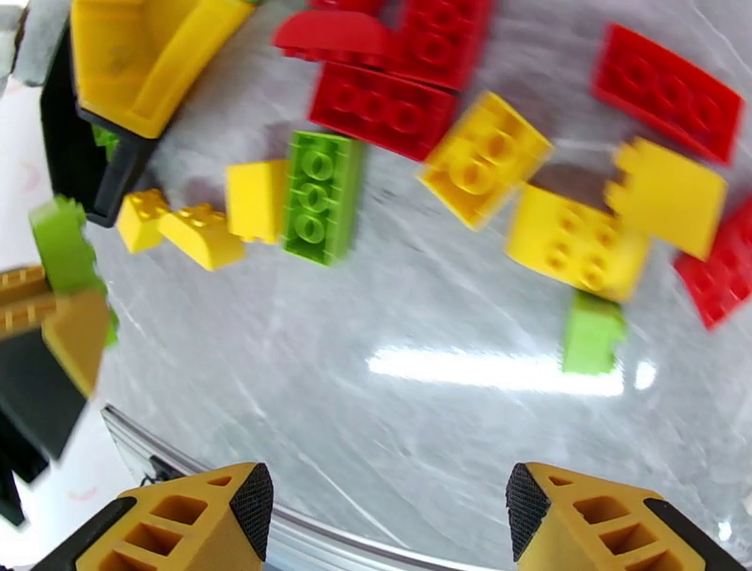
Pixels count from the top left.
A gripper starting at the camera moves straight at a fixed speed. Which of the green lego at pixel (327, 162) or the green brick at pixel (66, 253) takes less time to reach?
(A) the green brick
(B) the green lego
(A)
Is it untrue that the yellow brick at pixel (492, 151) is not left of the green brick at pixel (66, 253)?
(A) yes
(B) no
(B)
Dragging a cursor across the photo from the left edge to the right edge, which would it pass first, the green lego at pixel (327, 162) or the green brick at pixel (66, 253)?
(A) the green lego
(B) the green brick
(B)
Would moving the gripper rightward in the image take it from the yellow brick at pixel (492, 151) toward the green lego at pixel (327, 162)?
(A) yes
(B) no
(B)
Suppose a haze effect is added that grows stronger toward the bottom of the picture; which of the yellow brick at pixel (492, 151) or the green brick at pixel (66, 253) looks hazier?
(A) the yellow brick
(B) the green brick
(B)
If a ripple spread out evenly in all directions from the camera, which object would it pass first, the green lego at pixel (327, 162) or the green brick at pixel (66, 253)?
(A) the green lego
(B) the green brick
(B)
